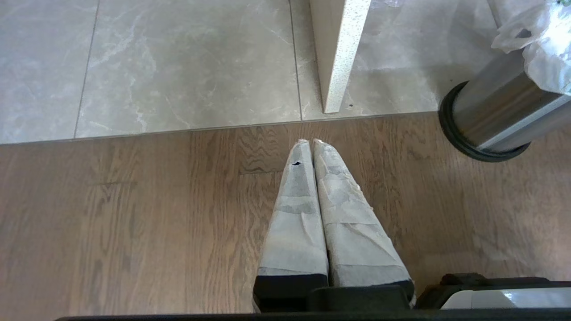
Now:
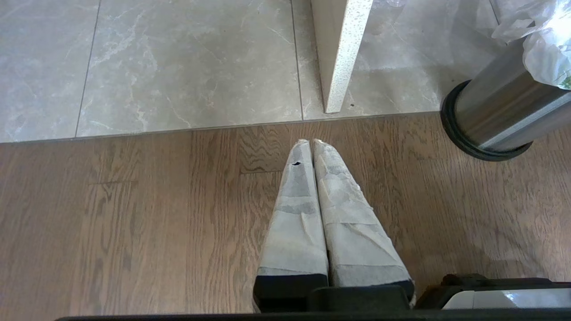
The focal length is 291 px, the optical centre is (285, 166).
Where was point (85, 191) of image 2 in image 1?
[85, 192]
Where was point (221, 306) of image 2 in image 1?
[220, 307]
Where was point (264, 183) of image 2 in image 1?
[263, 184]
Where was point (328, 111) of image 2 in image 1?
[327, 111]
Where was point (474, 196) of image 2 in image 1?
[473, 196]
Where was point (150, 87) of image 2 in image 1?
[149, 87]
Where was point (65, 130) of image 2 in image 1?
[64, 131]
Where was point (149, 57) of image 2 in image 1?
[148, 58]
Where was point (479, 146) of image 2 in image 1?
[477, 147]
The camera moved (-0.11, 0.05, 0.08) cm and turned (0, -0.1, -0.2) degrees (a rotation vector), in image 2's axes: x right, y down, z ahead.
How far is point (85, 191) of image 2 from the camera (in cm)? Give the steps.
In image 1: (85, 192)
Lens distortion: small
Without the rotation = (85, 192) rotated by (0, 0.1, 0.2) degrees = (86, 191)
Disparity in x = 86 - 85 = 1 px, too small to triangulate
Depth ~ 72.3 cm
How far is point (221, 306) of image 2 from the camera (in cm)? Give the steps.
In image 1: (220, 307)
Lens distortion: small
Without the rotation = (220, 307) rotated by (0, 0.1, 0.2) degrees = (220, 307)
Disparity in x = 220 - 221 = -1 px, too small to triangulate
Depth ~ 63.5 cm
